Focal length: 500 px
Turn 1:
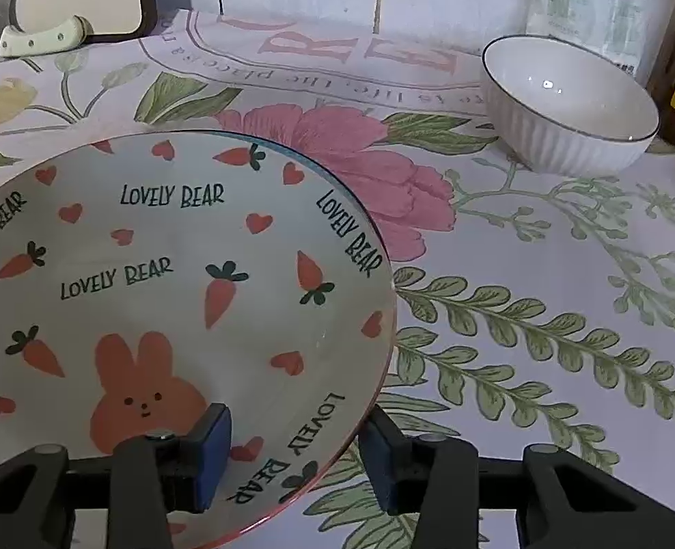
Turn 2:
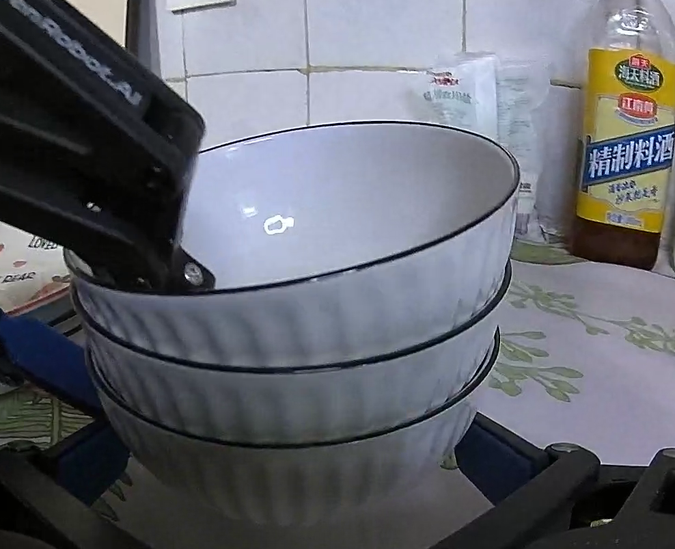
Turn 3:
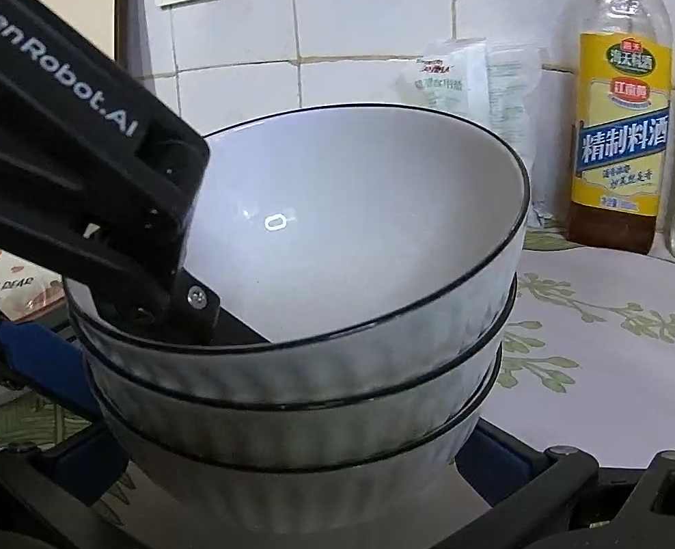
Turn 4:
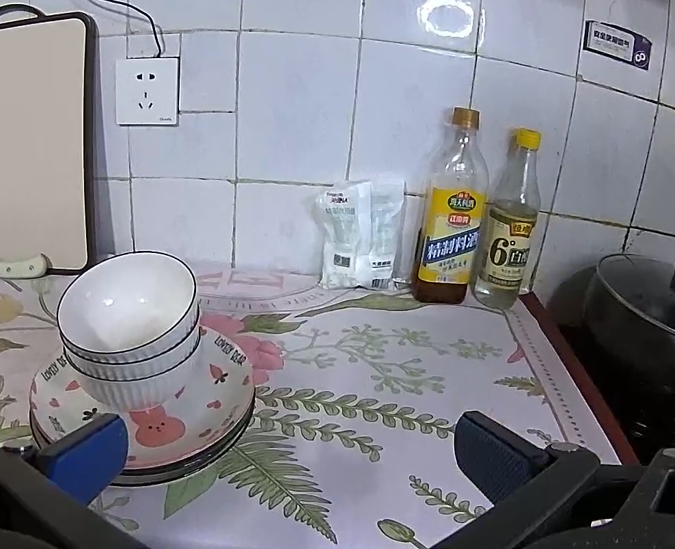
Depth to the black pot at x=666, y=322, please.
49.7 cm
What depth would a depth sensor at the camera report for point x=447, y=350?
59.1 cm
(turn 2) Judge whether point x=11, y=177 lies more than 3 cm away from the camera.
yes
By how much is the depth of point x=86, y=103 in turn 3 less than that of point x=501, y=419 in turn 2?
12.5 cm
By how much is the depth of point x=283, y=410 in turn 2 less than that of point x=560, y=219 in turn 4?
63.3 cm
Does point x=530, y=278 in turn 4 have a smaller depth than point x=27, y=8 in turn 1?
no
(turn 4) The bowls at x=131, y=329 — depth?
40.9 cm
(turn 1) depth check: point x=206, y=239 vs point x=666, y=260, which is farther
point x=666, y=260
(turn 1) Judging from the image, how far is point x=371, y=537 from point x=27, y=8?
54.9 cm
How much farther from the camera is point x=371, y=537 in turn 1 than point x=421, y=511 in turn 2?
2.4 cm
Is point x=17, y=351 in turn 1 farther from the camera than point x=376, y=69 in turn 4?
no
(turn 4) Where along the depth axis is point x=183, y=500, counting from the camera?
35.6 cm
